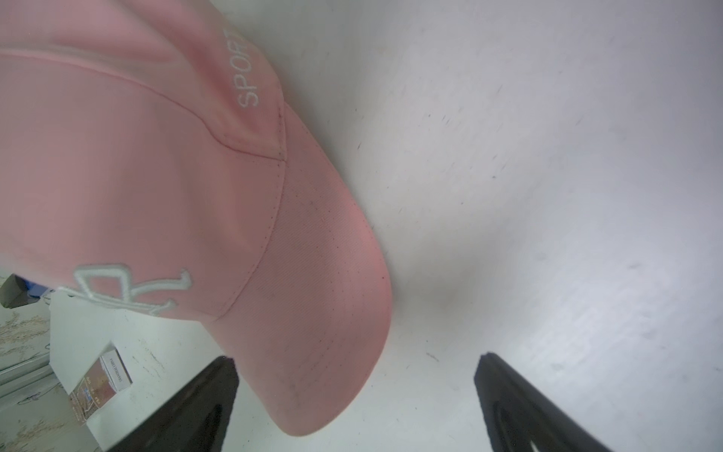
**Question:** How far to go forward till I'm level with the pink fabric baseball cap?
1) 3.4 cm 2) 6.8 cm 3) 4.8 cm
**Answer:** 1

**Question:** gripper to the pink fabric baseball cap: go left or go right?
1) left 2) right
**Answer:** 1

